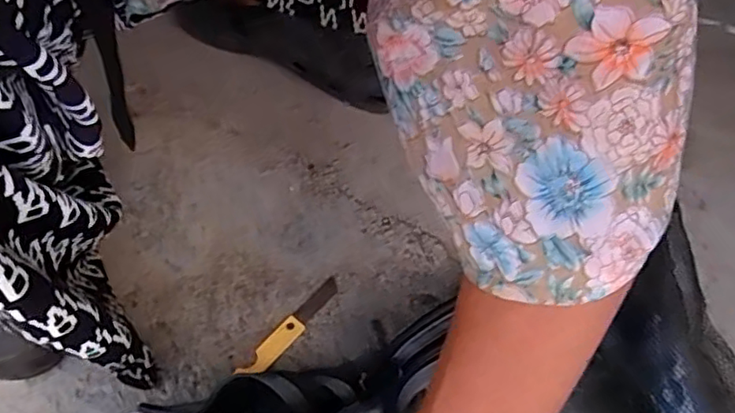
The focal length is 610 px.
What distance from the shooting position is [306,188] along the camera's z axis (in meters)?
0.555

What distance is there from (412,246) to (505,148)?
30.0 cm

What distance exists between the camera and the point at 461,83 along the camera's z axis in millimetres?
245

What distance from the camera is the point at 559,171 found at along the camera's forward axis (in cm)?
23.1

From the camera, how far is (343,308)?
0.501 m

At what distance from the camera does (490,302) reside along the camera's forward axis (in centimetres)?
25.2

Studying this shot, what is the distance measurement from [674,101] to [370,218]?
33.7cm

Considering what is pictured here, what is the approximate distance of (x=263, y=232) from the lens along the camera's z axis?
53.0 centimetres

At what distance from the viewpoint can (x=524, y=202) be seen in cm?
23.7

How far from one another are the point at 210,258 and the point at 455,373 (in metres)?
0.305

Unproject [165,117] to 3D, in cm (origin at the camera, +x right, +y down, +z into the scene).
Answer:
(-19.2, -8.5, 58.0)

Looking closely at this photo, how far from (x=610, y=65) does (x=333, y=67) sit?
37.5 cm

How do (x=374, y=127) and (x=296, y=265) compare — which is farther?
(x=374, y=127)

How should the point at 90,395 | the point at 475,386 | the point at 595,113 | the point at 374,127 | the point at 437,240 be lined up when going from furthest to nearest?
the point at 374,127 → the point at 437,240 → the point at 90,395 → the point at 475,386 → the point at 595,113

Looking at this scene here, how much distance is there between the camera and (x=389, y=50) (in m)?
0.269

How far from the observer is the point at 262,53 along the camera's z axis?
1.920 ft

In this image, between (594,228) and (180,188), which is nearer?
(594,228)

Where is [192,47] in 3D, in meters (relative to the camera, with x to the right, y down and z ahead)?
(-0.177, -0.161, 0.617)

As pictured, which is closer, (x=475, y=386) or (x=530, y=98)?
(x=530, y=98)

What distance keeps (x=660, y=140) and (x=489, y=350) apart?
106 mm

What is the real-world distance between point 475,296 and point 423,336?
188mm

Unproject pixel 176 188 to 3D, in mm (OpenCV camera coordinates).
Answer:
(-170, -16, 543)

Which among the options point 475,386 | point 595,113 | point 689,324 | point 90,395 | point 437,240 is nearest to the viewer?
point 595,113
